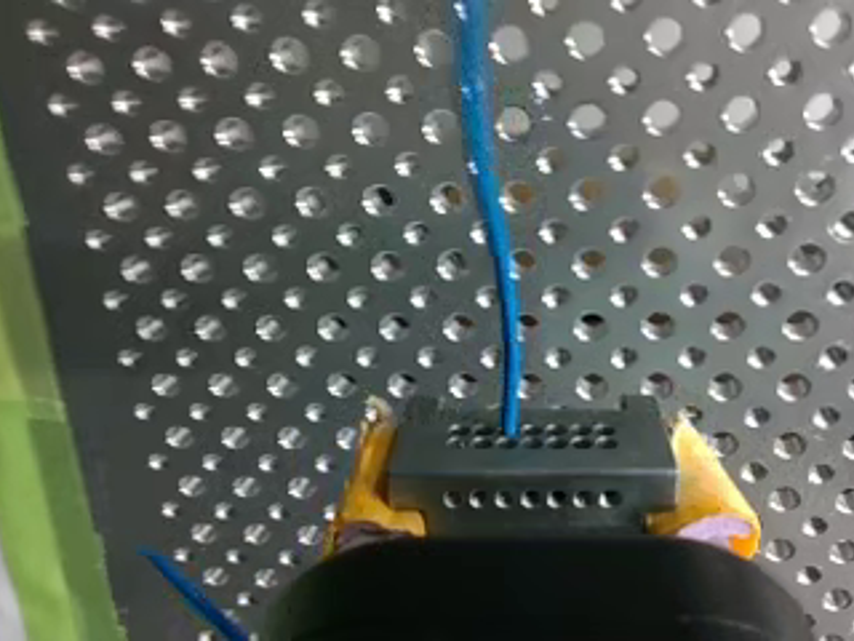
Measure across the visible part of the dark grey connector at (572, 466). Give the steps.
Physical size ≈ 4.1 cm
Edge pixels: (388, 466), (676, 466)
Size in the image = 676 − 388 = 288 px
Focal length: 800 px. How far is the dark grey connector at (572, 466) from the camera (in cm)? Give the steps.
Depth = focal length × physical size ÷ size in the image = 800 × 4.1 ÷ 288 = 11.4 cm
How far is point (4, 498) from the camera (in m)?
0.30
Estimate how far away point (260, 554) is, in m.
0.29
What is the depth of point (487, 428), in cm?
12.4
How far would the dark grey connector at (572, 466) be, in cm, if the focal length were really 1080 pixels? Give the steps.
Depth = focal length × physical size ÷ size in the image = 1080 × 4.1 ÷ 288 = 15.4 cm
